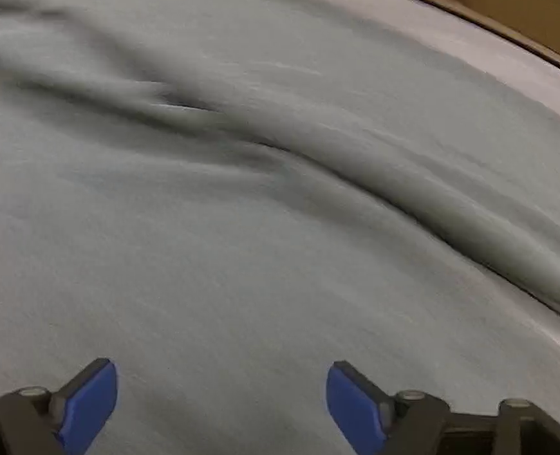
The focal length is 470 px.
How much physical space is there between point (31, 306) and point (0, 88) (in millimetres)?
165

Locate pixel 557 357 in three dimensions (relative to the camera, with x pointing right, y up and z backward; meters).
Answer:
(0.134, -0.058, -0.198)

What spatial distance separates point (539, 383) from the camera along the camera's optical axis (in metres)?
0.188

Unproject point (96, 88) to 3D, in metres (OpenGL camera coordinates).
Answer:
(-0.103, 0.081, -0.256)

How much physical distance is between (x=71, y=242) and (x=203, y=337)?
7.1 centimetres

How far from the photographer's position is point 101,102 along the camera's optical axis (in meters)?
0.255

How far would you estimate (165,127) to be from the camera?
25.3cm

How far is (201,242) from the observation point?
0.681 ft

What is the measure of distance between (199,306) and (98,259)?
0.156ft

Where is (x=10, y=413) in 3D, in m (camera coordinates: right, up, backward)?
(-0.048, -0.034, -0.073)

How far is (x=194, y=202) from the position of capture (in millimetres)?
221

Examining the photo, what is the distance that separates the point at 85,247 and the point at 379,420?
0.149 meters

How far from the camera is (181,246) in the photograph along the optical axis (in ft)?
0.672

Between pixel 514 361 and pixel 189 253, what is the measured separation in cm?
15.3

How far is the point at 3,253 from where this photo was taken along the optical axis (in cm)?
18.7

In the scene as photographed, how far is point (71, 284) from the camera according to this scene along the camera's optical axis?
0.183 metres

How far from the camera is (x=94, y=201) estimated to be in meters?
0.212
